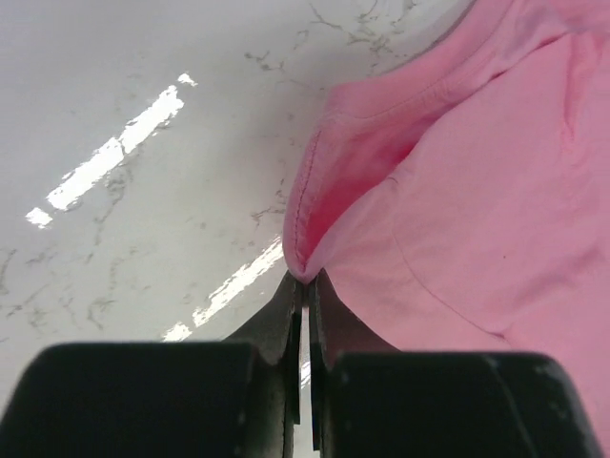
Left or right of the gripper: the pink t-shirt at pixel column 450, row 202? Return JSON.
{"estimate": "right"}

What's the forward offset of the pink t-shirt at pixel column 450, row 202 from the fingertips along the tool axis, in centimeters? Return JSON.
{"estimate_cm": 8.3}

